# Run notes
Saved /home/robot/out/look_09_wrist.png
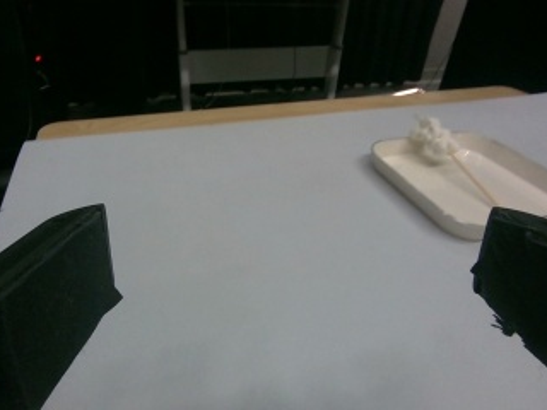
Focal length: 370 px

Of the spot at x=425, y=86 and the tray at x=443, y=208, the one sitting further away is the spot at x=425, y=86.
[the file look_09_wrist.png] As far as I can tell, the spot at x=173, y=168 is 358 mm from the camera.
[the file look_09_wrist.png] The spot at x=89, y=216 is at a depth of 79 mm.
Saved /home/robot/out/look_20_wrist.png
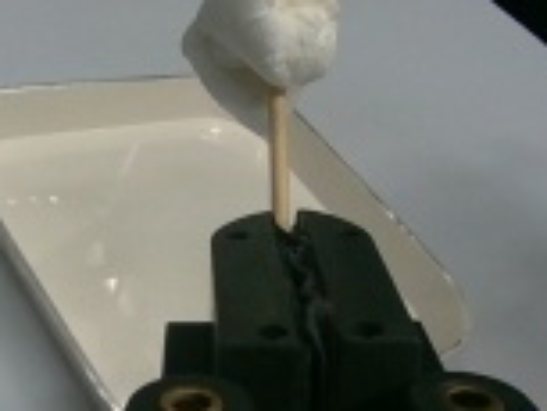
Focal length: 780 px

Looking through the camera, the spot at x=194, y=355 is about 86 mm away.
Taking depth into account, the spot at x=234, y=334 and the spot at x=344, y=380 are 12 mm apart.
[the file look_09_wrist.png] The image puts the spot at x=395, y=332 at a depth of 221 mm.
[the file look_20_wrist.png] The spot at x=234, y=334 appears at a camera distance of 79 mm.
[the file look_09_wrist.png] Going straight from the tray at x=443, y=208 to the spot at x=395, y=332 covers 120 mm.
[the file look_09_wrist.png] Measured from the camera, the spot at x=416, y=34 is 2303 mm away.
